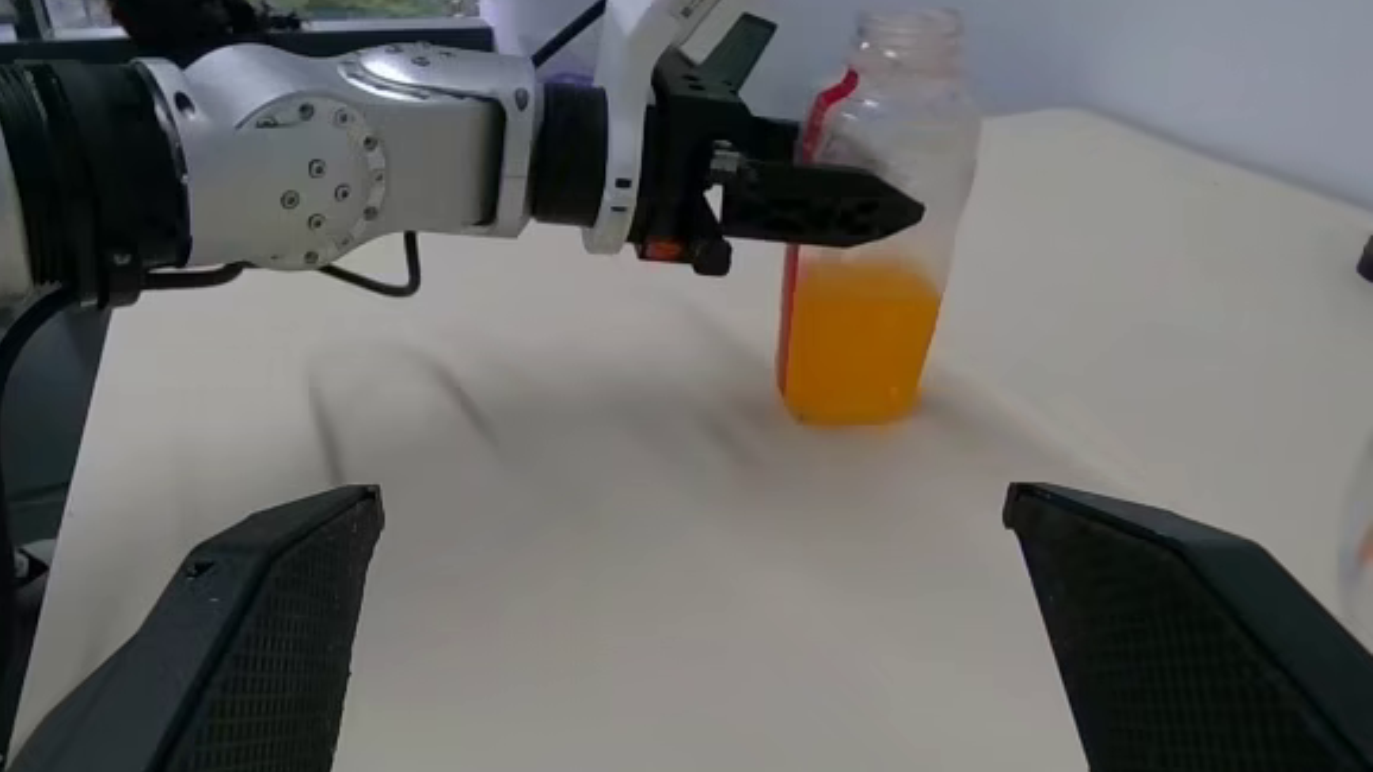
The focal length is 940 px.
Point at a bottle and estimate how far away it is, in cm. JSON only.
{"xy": [901, 117], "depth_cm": 32.2}
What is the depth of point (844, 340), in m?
0.37
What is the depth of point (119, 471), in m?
0.36
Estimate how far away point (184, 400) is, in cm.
40.6
